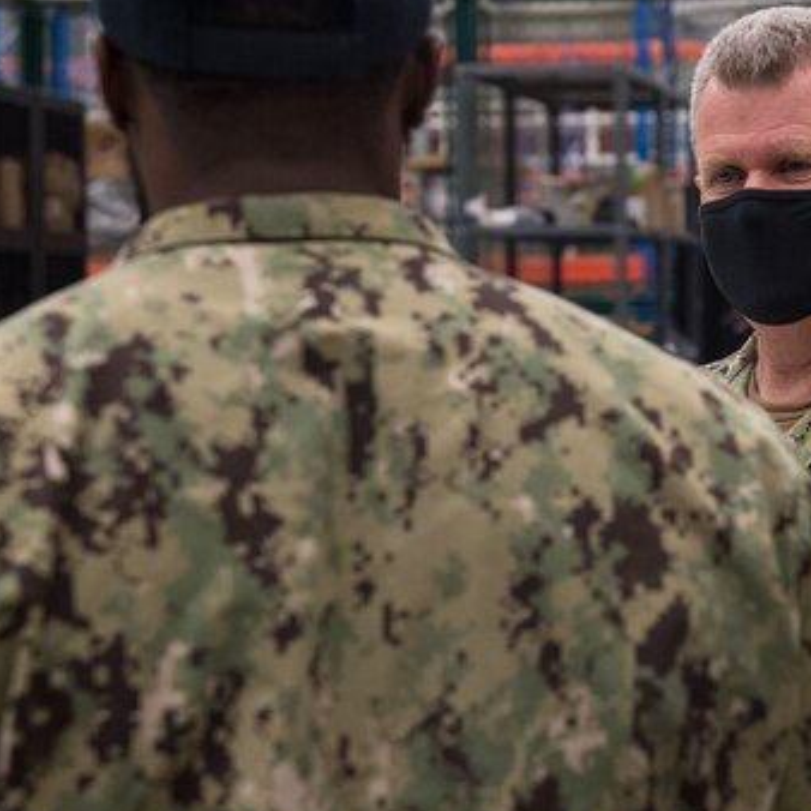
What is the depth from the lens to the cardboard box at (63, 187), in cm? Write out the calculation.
Opposite edges: (63, 153), (63, 234)
Physical size across the view: about 25.9 cm
Apparent size = 234 - 153 = 81 px
Focal length: about 2280 px
Depth = focal length * physical size / apparent size = 2280 * 25.9 / 81 = 729.0 cm
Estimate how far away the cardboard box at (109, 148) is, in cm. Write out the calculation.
Opposite edges: (104, 111), (108, 178)
Physical size across the view: about 24.9 cm
Apparent size = sqrt((108 - 104)^2 + (178 - 111)^2) = 67 px
Depth = focal length * physical size / apparent size = 2280 * 24.9 / 67 = 847.3 cm
